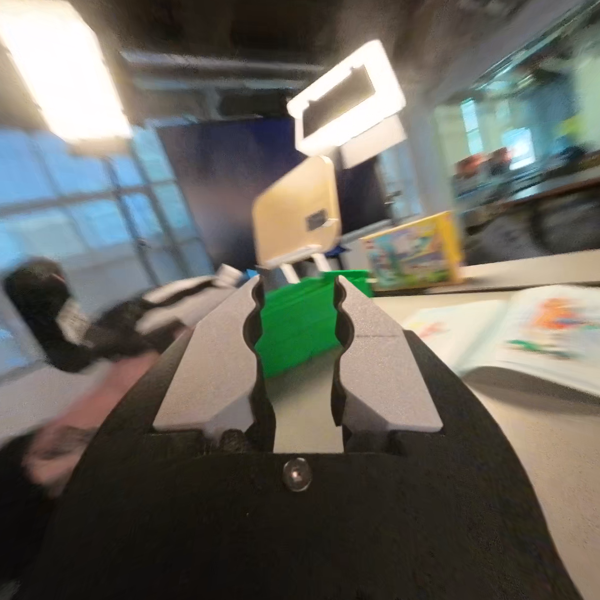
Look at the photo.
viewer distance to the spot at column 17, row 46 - 0.7 metres
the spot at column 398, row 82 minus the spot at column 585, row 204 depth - 0.8 metres
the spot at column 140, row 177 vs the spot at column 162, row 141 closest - the spot at column 162, row 141
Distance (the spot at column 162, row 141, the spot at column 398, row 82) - 4.3 metres
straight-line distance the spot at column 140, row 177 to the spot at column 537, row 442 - 3.4 metres
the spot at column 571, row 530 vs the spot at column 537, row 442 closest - the spot at column 571, row 530
